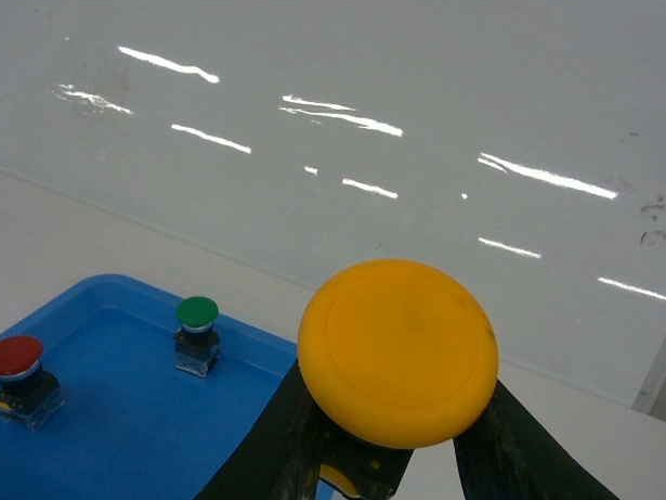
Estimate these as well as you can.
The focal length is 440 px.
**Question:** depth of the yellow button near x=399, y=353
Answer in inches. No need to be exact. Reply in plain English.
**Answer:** Around 3 inches.

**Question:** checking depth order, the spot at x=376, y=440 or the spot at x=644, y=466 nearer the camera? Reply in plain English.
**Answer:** The spot at x=376, y=440, I think.

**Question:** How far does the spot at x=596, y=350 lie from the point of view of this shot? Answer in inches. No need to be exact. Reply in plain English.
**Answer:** The depth is 20 inches.

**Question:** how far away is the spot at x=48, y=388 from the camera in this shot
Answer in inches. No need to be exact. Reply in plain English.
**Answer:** Estimated at 14 inches.

